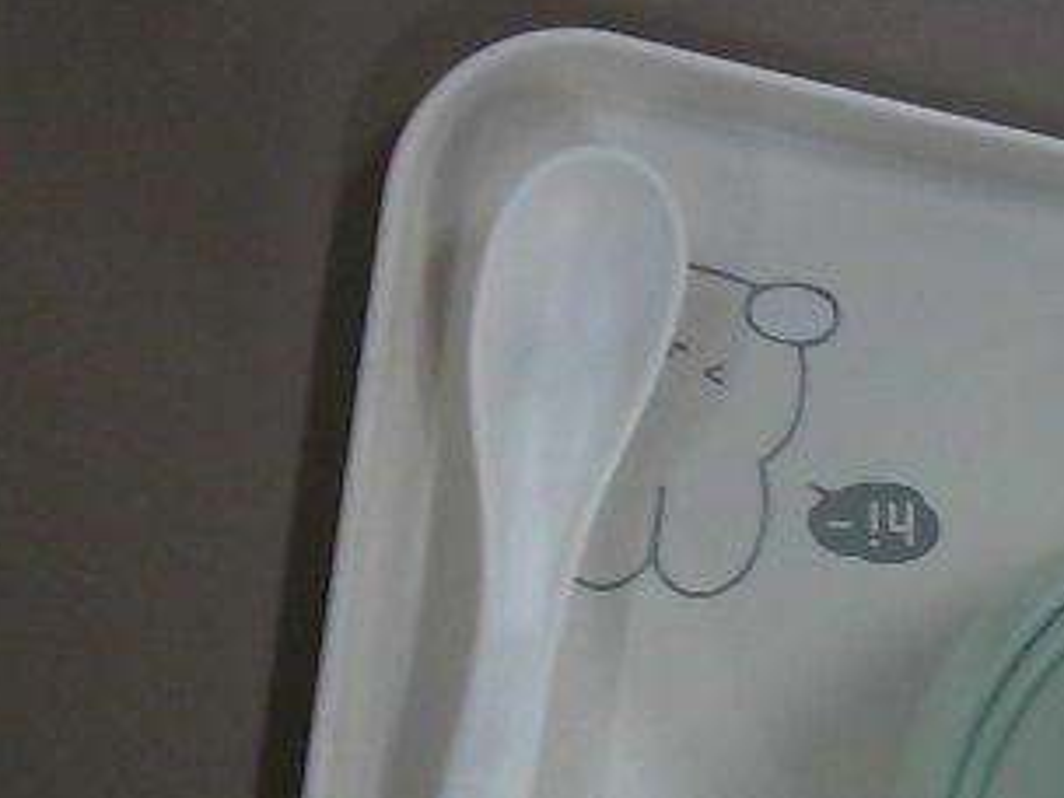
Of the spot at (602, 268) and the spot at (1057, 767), the spot at (1057, 767) is higher.
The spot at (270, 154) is 0 centimeters above the table.
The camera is 29 centimeters above the table.
